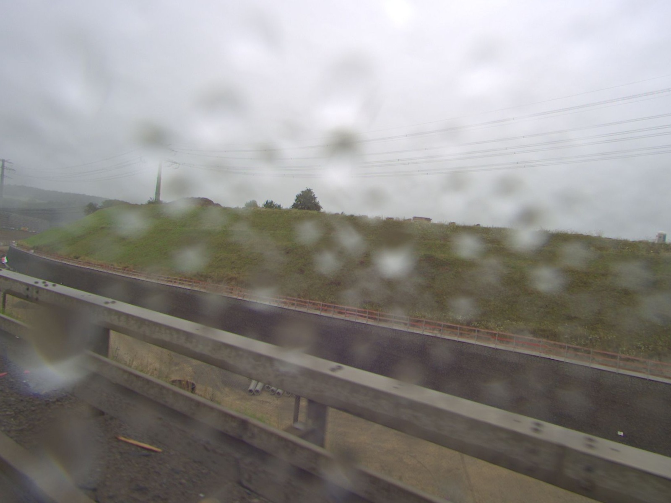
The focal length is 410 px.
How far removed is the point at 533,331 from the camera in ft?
123

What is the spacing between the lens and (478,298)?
44.0 metres

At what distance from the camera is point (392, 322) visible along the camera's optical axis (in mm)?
41896

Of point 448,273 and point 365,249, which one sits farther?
point 365,249

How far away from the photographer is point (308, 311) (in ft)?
159

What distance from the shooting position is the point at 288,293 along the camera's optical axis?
5581 cm

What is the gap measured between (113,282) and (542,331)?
75.6 meters

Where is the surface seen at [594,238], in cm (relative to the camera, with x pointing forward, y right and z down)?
(5072, 3245, -158)

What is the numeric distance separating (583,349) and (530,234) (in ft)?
77.7

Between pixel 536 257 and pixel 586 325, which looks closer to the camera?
pixel 586 325

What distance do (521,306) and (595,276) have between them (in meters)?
8.76

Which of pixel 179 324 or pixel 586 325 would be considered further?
pixel 179 324

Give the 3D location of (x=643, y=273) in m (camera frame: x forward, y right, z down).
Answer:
(40.41, 31.01, 2.15)

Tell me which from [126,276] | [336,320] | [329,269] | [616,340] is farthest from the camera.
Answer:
[126,276]

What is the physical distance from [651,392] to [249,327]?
4239 cm

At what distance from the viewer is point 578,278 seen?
139 ft

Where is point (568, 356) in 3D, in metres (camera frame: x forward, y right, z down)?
(32.46, 18.78, 8.18)

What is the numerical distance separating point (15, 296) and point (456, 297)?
4469 cm

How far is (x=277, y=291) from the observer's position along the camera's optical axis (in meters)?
56.9

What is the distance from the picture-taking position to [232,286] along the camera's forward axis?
189 ft

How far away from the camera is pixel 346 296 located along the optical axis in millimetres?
51124

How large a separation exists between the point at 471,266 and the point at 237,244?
146 feet

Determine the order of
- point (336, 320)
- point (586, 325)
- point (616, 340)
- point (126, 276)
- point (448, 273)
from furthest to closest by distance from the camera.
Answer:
point (126, 276) > point (448, 273) > point (336, 320) > point (586, 325) > point (616, 340)
